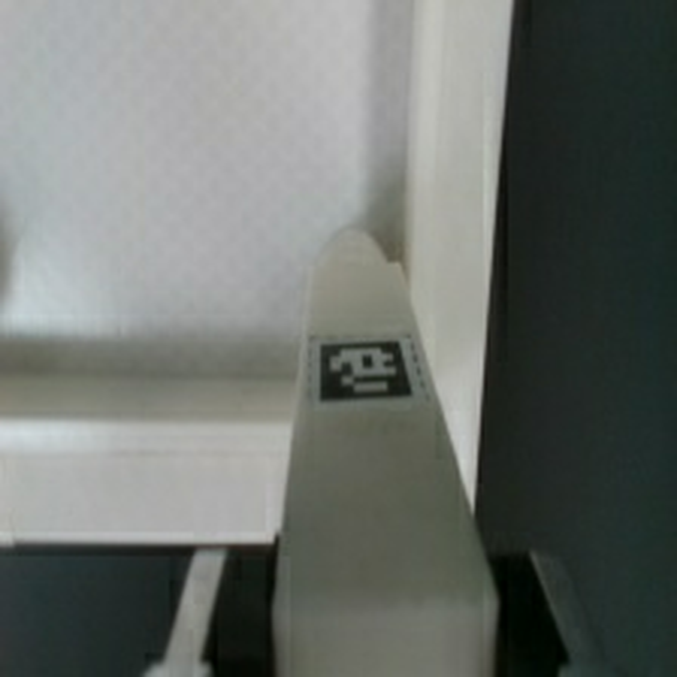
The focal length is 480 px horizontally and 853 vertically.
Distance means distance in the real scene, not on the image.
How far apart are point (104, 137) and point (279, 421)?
0.09 metres

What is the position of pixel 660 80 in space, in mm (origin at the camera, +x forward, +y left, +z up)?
(180, -120, 54)

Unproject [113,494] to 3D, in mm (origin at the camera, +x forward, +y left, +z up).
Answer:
(177, 85, -33)

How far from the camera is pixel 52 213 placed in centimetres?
18.4

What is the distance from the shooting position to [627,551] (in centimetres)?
21.5

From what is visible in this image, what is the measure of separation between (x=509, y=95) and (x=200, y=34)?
0.376 feet

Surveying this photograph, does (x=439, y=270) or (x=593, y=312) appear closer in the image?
(x=439, y=270)

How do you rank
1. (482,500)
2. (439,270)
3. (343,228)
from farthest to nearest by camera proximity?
(482,500) > (343,228) > (439,270)

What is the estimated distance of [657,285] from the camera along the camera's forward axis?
194mm

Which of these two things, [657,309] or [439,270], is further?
[657,309]

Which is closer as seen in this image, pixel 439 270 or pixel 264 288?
pixel 439 270

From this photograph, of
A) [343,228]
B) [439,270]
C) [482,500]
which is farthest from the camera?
[482,500]

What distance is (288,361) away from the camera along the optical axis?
19.6cm

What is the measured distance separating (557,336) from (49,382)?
20.7cm

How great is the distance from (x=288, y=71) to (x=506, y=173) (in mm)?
86

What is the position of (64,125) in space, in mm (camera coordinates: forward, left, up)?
(178, 103, 43)

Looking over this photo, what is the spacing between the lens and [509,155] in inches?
7.24

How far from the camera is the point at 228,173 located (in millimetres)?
182

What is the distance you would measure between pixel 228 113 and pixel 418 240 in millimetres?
76

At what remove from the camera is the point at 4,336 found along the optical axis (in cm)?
19.2

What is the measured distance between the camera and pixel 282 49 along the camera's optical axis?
17.5 cm

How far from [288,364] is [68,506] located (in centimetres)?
8.7

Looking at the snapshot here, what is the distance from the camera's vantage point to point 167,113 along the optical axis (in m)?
0.18
